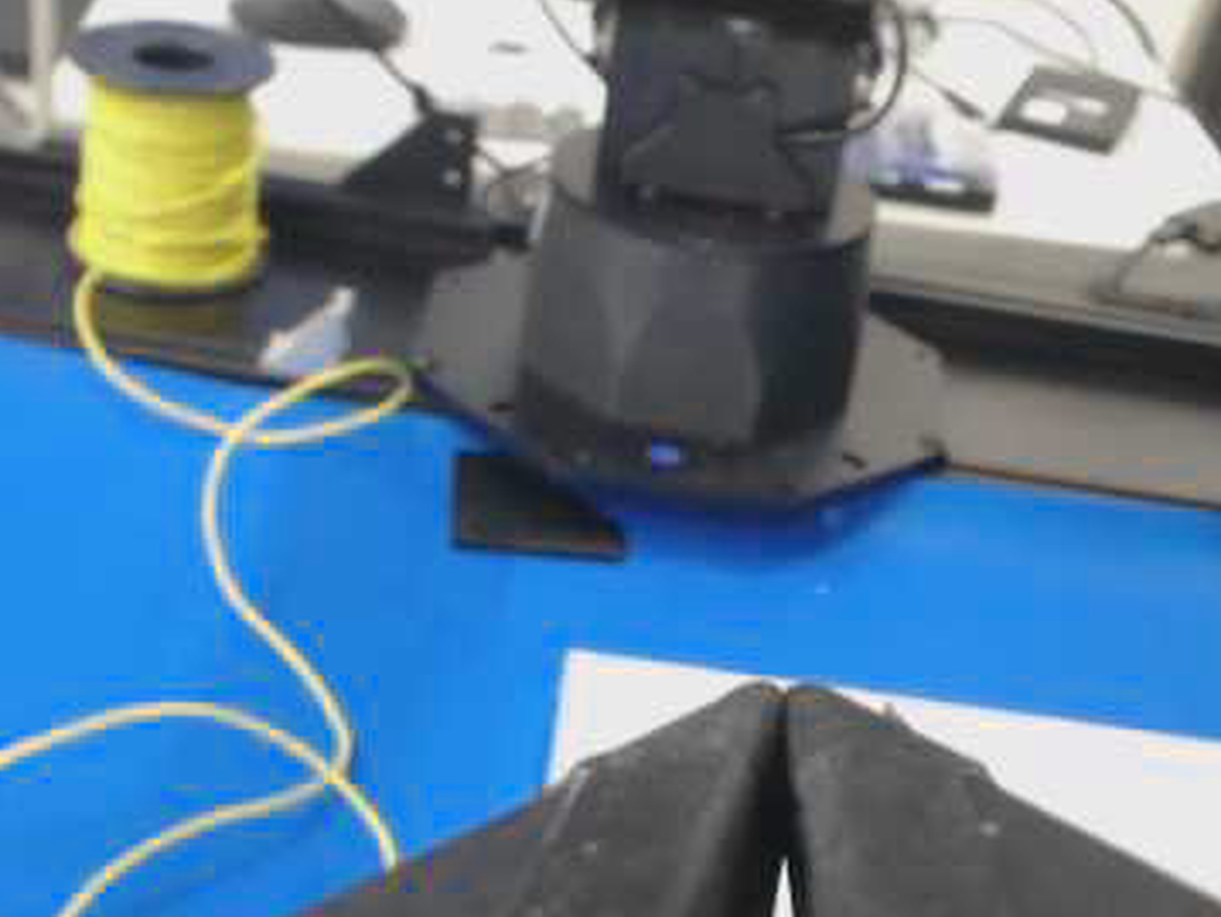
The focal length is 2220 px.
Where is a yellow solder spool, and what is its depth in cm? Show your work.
Pixel: (172, 155)
Endpoints: (167, 298), (172, 22)
Apparent size = sqrt((172 - 167)**2 + (298 - 22)**2) = 276 px
Actual size ~ 10.0 cm
Depth = focal length * actual size / apparent size = 2220 * 10.0 / 276 = 80.4 cm
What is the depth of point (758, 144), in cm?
63.1
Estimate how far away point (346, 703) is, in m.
0.60
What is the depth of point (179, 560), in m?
0.65
